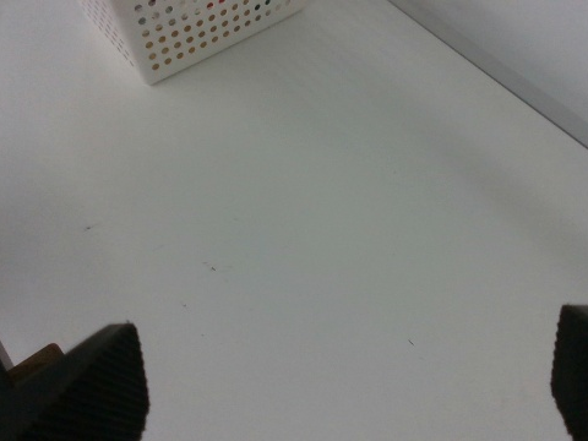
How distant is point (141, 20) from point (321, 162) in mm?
233

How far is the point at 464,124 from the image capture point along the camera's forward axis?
61.7cm

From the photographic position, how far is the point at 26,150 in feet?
1.952

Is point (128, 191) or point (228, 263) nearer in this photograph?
point (228, 263)

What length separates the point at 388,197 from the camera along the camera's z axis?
0.564 m

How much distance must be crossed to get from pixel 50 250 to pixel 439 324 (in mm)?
367

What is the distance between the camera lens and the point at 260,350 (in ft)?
1.576

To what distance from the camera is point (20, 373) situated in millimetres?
465

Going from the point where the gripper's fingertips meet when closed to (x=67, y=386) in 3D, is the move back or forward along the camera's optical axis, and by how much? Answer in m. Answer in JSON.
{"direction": "back", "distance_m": 0.022}

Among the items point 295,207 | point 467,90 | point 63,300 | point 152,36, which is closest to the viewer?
point 63,300

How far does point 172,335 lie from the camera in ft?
1.603

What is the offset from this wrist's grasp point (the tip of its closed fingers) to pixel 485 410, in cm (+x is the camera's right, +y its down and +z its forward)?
(14.6, 12.5, 33.3)

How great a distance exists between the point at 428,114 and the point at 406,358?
0.287 meters

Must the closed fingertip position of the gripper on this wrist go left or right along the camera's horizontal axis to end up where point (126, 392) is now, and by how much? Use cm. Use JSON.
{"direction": "left", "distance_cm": 4.7}

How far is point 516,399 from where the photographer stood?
17.96 inches

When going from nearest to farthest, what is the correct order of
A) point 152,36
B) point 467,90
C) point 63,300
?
point 63,300, point 152,36, point 467,90

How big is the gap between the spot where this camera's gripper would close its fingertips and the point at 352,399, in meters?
0.360

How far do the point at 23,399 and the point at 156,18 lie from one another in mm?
557

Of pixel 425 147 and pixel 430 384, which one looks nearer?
pixel 430 384

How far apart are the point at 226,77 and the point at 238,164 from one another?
127mm

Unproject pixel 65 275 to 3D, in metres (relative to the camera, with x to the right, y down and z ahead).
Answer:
(-0.209, 0.050, 0.521)

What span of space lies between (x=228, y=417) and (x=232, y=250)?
15.4 cm

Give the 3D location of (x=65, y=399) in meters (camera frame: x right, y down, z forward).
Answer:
(-0.038, 0.030, 0.094)

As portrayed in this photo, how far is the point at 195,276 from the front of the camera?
518mm

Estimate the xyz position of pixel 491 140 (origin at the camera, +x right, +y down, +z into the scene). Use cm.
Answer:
(21.9, -8.9, 60.6)

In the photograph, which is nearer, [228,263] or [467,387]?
[467,387]

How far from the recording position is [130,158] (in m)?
0.589
